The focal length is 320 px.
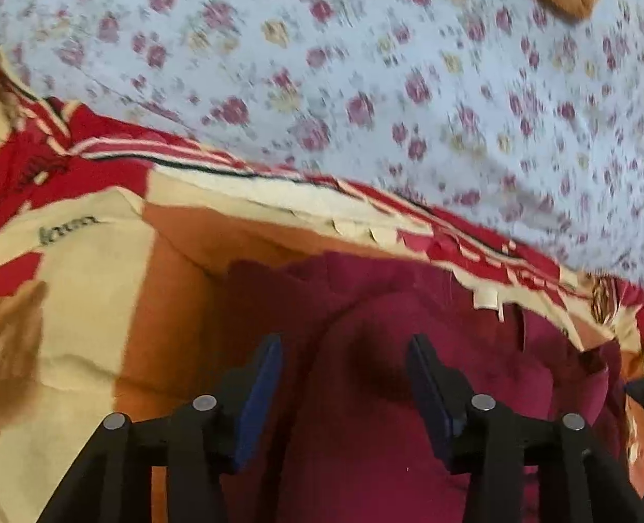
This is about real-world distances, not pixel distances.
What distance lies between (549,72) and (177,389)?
49.1 centimetres

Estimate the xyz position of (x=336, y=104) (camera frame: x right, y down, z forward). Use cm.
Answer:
(1.1, -13.9, 25.9)

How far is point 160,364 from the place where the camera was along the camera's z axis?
0.154 meters

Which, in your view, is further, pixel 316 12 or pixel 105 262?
pixel 316 12

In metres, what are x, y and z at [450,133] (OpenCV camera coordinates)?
(0.125, -0.127, 0.278)

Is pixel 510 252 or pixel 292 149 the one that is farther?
pixel 510 252

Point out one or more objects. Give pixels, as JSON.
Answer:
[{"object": "dark red garment", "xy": [377, 430]}]

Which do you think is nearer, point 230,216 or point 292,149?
point 230,216

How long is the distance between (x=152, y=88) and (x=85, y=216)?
13.1 cm

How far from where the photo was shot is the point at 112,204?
0.652 feet

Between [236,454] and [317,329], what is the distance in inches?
3.97

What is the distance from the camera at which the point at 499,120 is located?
28.4 cm

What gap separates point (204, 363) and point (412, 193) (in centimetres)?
26.0

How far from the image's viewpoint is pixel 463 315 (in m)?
0.246

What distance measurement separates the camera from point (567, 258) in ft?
1.339

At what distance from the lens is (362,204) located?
11.66 inches

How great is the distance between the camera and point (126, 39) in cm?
19.6

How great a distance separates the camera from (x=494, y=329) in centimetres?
25.0
